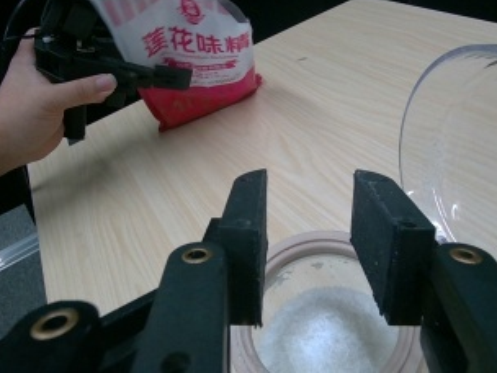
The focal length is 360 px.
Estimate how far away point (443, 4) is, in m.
1.400
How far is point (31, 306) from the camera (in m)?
1.081
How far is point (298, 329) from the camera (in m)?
0.161
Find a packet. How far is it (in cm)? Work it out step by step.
Pixel: (180, 28)
Opposite edges: (127, 60), (233, 5)
Apparent size = √((233 − 127)² + (60 − 5)²) = 119 px
Real size ≈ 11.6 cm
Depth = focal length × real size / apparent size = 360 × 11.6 / 119 = 35.1 cm
